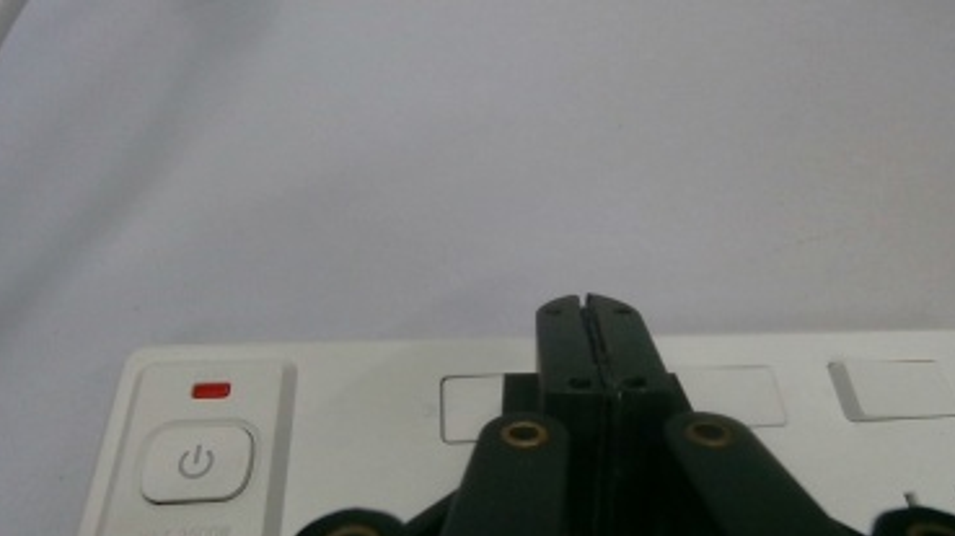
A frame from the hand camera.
Going by the picture, should the power button at (200,457) be shifted left or right to make it more off-centre?
[1] left
[2] right
[1]
Rotate the picture 90 degrees anticlockwise: which edge, top or bottom, is the power button at (200,457) now closer to?
[1] top
[2] bottom
[2]
